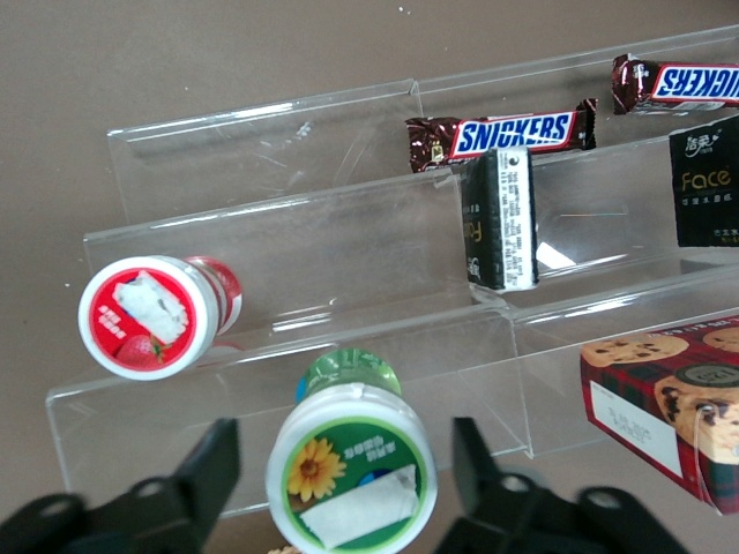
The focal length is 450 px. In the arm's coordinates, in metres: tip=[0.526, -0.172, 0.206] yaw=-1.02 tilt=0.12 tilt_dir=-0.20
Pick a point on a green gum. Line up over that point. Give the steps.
Green gum: pixel (349, 468)
Going straight down, the gripper lands at: (347, 430)
Error right in the picture ~ 0.000 m
Error up in the picture ~ -0.005 m
Picture right, in the arm's axes = (cos(yaw), sin(yaw)) = (cos(-1.02), sin(-1.02)) = (0.523, -0.852)
Picture up, in the arm's axes = (-sin(yaw), cos(yaw)) = (0.852, 0.523)
Move = error right * picture right + error up * picture up = 0.000 * (0.523, -0.852) + (-0.005) * (0.852, 0.523) = (-0.004, -0.003) m
Goal = tip + move = (0.526, -0.172) + (-0.004, -0.003) = (0.522, -0.175) m
Length of the move = sqrt((-0.004)**2 + (-0.003)**2) = 0.005 m
Lined up already (within 0.02 m)? 0.005 < 0.02, so yes
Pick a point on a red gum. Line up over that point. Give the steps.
Red gum: pixel (156, 315)
Going straight down, the gripper lands at: (347, 430)
Error right in the picture ~ -0.081 m
Error up in the picture ~ 0.037 m
Picture right, in the arm's axes = (cos(yaw), sin(yaw)) = (cos(-1.02), sin(-1.02)) = (0.523, -0.852)
Picture up, in the arm's axes = (-sin(yaw), cos(yaw)) = (0.852, 0.523)
Move = error right * picture right + error up * picture up = -0.081 * (0.523, -0.852) + 0.037 * (0.852, 0.523) = (-0.011, 0.088) m
Goal = tip + move = (0.526, -0.172) + (-0.011, 0.088) = (0.515, -0.084) m
Length of the move = sqrt((-0.011)**2 + 0.088**2) = 0.089 m
Lined up already (within 0.02 m)? 0.089 >= 0.02, so no
